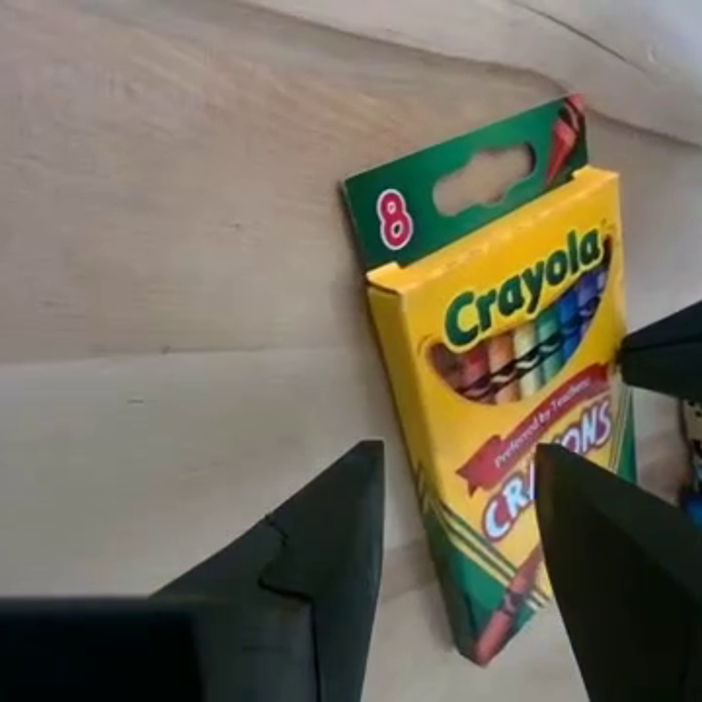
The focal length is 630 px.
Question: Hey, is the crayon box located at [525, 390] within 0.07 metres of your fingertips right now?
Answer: yep

